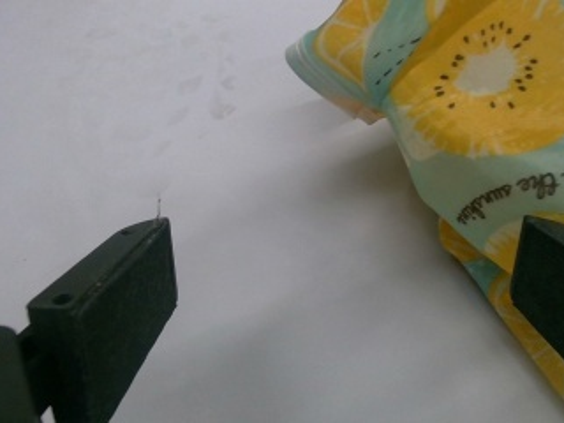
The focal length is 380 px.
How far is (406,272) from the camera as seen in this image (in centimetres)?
14.0

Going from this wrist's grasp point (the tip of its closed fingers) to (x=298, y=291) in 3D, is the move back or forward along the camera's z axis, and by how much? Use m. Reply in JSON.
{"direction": "forward", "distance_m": 0.025}

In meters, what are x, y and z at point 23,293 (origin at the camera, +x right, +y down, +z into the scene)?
(-0.095, 0.030, 0.145)

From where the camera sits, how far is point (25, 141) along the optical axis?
0.193 m

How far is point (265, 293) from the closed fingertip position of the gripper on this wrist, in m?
0.040

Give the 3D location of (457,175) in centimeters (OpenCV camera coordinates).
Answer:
(5.5, -1.1, 11.7)

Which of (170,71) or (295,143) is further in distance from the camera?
(170,71)

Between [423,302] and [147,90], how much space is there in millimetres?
176

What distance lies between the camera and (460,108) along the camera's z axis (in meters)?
0.120

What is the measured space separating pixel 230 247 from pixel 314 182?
0.047m

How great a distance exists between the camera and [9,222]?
16.4 centimetres

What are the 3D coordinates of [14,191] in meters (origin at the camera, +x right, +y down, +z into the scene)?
(-0.118, -0.009, 0.175)

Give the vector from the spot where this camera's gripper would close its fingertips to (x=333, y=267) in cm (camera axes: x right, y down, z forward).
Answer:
(0.4, 1.3, 3.0)

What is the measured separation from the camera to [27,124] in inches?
7.90

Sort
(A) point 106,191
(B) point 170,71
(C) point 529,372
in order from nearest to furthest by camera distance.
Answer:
(C) point 529,372 → (A) point 106,191 → (B) point 170,71

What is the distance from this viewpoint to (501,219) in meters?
0.094

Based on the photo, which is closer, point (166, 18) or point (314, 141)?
point (314, 141)

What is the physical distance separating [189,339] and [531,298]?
10.2cm

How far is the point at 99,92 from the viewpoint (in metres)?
0.213

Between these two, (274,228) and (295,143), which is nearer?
(274,228)

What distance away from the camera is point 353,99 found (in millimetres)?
143

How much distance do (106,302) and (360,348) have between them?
8.6 centimetres

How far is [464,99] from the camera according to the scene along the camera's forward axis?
12.1cm

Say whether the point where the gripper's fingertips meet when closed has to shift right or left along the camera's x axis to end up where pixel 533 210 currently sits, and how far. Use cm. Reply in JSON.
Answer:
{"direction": "right", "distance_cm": 4.5}

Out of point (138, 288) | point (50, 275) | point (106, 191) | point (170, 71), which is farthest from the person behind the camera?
point (170, 71)

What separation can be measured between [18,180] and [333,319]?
0.504ft

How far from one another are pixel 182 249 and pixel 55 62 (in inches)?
6.39
